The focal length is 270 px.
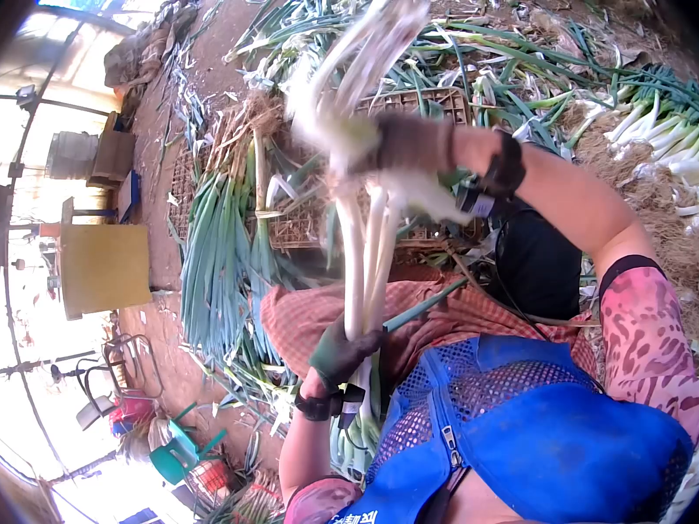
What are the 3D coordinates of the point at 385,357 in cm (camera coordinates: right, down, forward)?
(6.8, 17.8, 47.5)

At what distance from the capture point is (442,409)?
0.229m

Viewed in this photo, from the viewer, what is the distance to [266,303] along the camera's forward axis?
543 millimetres

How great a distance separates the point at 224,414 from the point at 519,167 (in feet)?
5.623

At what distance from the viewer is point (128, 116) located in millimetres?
1682

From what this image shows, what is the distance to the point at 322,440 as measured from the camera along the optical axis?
33.2 centimetres

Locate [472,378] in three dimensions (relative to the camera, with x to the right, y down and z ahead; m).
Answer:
(0.135, 0.128, 0.253)

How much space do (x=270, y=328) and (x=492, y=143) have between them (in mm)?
465

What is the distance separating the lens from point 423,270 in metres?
0.758

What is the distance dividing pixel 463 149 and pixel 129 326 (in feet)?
8.703

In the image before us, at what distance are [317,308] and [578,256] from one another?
49.2 centimetres

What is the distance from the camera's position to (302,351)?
46.7cm

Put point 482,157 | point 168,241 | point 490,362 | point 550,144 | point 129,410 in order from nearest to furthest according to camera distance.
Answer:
point 482,157 → point 490,362 → point 550,144 → point 168,241 → point 129,410

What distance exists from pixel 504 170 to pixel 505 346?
215 millimetres

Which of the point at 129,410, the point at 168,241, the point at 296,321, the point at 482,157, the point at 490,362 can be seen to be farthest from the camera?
the point at 129,410

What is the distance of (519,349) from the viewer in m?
0.270

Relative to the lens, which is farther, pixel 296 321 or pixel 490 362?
pixel 296 321

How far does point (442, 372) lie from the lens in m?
0.329

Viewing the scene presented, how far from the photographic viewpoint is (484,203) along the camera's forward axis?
0.848ft

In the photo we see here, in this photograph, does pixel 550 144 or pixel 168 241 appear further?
pixel 168 241

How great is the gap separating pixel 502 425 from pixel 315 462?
27.7cm

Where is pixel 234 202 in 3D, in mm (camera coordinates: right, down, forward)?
(-355, -185, 763)

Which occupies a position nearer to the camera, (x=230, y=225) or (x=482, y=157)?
(x=482, y=157)
